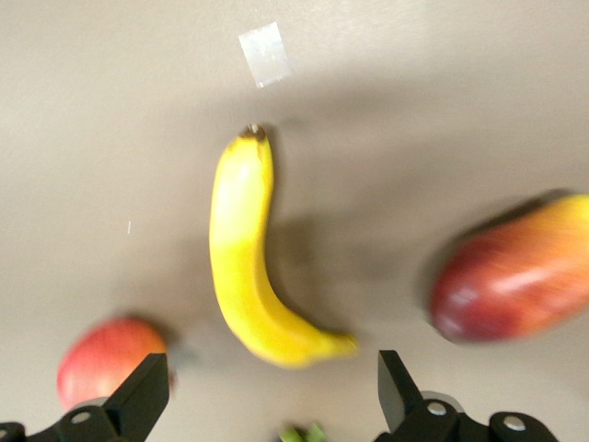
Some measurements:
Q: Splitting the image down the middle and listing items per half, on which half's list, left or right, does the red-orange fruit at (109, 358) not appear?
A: Right.
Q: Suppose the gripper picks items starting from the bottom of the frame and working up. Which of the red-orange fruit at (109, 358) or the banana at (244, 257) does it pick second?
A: The banana.
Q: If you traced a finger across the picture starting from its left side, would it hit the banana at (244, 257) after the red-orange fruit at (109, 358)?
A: Yes.
